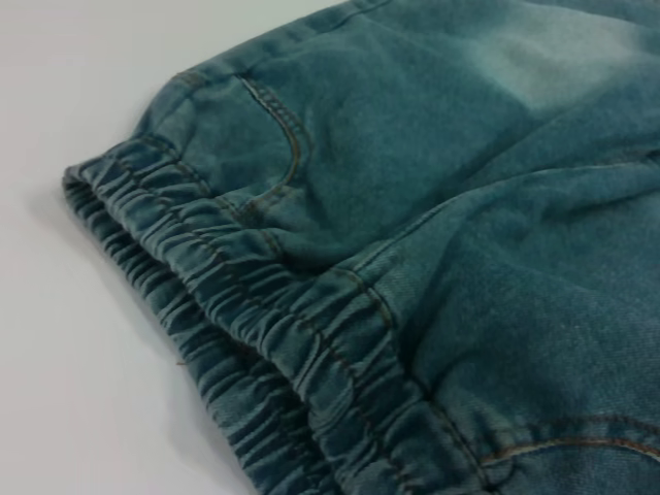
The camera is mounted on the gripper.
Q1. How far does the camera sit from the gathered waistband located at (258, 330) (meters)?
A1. 0.222

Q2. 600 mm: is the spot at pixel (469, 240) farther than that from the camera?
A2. no

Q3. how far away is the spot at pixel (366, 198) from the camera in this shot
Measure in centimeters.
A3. 29.0

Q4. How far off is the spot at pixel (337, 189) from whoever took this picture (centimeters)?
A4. 29.1

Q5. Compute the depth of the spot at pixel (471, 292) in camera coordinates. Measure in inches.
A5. 9.7

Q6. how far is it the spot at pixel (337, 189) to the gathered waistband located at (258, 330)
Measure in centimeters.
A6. 9.4

